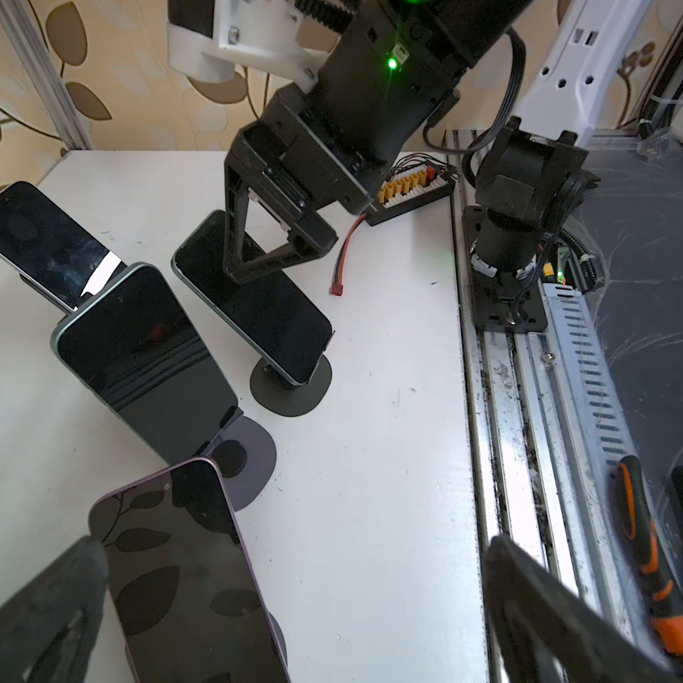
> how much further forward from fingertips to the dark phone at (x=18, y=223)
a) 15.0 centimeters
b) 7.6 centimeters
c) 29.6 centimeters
c
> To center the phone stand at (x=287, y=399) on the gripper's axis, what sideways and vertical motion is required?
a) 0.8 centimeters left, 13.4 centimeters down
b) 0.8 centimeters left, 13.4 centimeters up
a
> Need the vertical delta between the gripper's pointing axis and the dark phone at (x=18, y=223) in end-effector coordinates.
1.8 centimeters up
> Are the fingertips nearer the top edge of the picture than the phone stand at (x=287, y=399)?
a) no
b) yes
a
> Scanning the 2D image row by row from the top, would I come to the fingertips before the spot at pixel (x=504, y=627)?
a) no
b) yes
b
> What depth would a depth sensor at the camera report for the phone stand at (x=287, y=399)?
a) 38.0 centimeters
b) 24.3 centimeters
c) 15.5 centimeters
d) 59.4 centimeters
a
